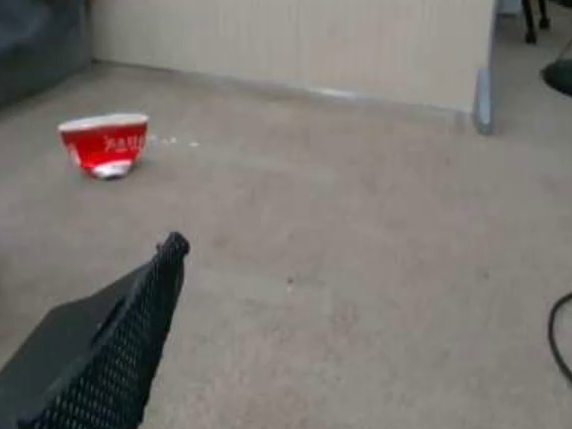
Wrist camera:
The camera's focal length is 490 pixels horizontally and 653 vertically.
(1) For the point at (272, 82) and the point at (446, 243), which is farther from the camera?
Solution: point at (272, 82)
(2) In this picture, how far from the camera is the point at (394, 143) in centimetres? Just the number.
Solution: 119
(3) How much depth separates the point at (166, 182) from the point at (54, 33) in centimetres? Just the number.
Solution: 39
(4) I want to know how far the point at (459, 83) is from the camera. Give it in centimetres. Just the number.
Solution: 136
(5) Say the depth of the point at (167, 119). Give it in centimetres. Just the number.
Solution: 128
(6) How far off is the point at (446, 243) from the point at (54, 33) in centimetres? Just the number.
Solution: 111
